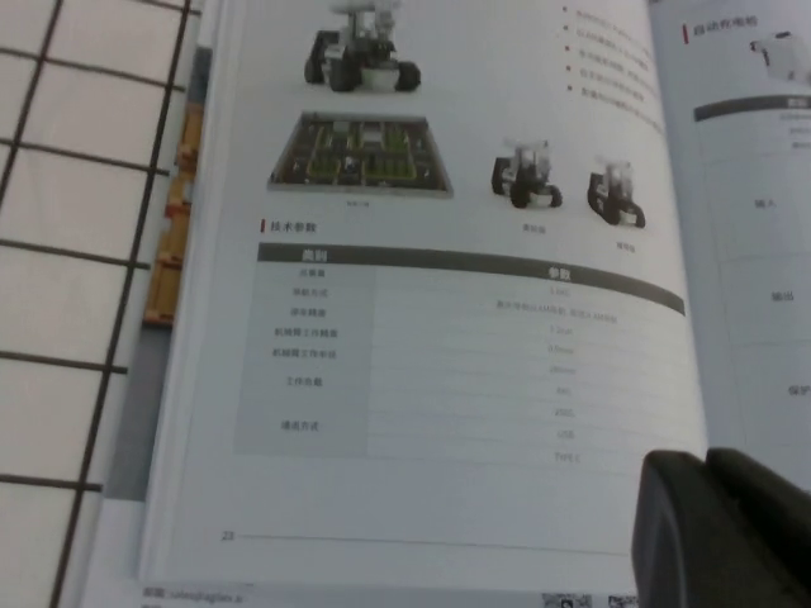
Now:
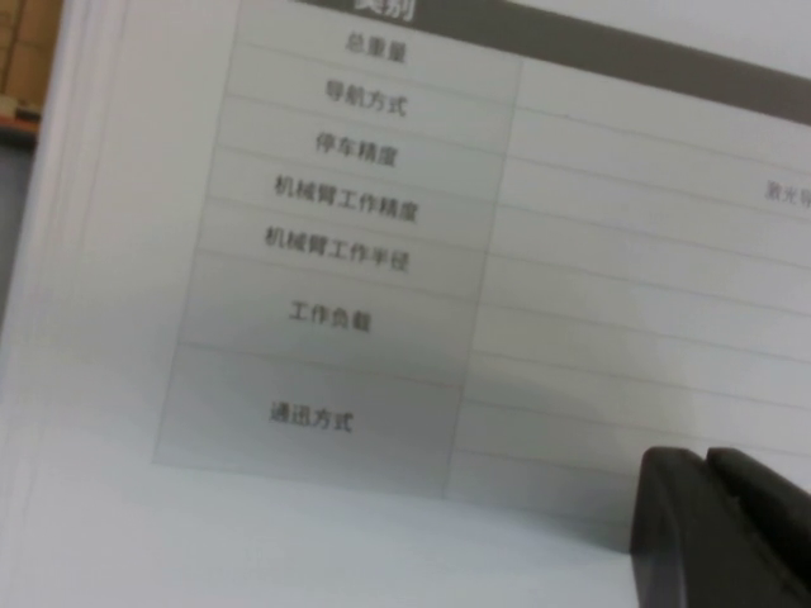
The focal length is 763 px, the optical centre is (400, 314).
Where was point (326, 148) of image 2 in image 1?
[295, 314]
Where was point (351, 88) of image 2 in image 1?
[303, 289]
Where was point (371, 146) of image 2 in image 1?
[314, 310]
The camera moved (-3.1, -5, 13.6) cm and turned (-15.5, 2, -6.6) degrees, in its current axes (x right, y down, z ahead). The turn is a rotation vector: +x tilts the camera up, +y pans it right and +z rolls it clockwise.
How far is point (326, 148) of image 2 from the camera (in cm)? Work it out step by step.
Match in image 1: (295, 314)
Lens distortion: small
Without the rotation = (295, 314) rotated by (15.5, -2, 6.6) degrees = (276, 88)
Disparity in y = 88 - 148 = -60 px
Pixels from centre = 88 - 314 = -226 px
Depth = (focal length * move down - pixels from centre * move ahead) / disparity = (763 * (-5) - (-226) * 13.6) / (-60) = (-3815 - (-3073.6)) / (-60) = -741.4 / (-60) = 12.4 cm
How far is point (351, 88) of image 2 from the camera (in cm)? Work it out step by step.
Match in image 1: (303, 289)
Lens distortion: small
Without the rotation = (303, 289) rotated by (15.5, -2, 6.6) degrees = (286, 61)
Disparity in x = 286 - 351 = -65 px
Pixels from centre = 286 - 400 = -114 px
Depth = (focal length * move right - pixels from centre * move ahead) / disparity = (763 * (-3.1) - (-114) * 13.6) / (-65) = (-2365.3 - (-1550.4)) / (-65) = -814.9 / (-65) = 12.5 cm
